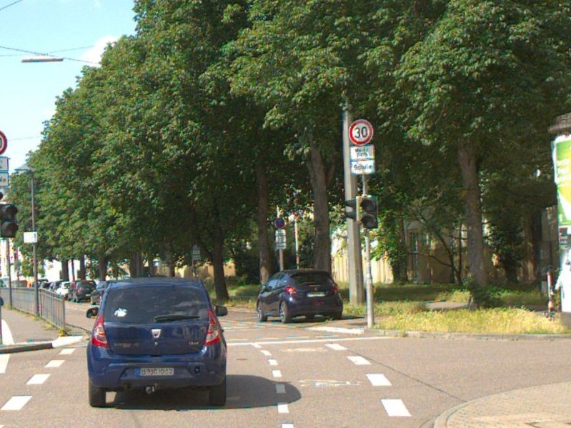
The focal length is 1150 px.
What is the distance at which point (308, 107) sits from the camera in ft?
95.3

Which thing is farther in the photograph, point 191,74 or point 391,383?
point 191,74

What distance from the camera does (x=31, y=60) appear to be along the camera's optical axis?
35.7 metres

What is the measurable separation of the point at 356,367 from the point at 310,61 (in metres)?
11.3

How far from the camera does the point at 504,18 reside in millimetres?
25974

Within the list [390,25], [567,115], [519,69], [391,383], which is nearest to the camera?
[391,383]

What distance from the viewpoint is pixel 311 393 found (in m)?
15.2

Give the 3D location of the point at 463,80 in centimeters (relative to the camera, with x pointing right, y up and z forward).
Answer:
(399, 288, 2690)

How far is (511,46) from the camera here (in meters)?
26.4

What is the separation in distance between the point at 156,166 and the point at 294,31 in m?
19.3

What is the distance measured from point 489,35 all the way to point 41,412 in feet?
51.3

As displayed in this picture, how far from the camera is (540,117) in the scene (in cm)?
2744

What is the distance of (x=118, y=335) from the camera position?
1336cm

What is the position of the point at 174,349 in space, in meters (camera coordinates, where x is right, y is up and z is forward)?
(-1.30, -1.52, 13.44)

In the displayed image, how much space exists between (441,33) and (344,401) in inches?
540

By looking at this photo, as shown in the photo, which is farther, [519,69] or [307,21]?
[307,21]

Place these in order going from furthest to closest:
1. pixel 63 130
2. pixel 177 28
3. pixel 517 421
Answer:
pixel 63 130 > pixel 177 28 > pixel 517 421

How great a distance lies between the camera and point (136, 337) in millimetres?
13335

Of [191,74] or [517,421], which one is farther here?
[191,74]

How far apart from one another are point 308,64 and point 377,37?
74.2 inches

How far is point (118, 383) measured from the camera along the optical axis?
43.6ft

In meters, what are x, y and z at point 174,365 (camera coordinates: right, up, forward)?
(-1.29, -1.68, 13.34)

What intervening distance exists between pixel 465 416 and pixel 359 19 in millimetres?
19793
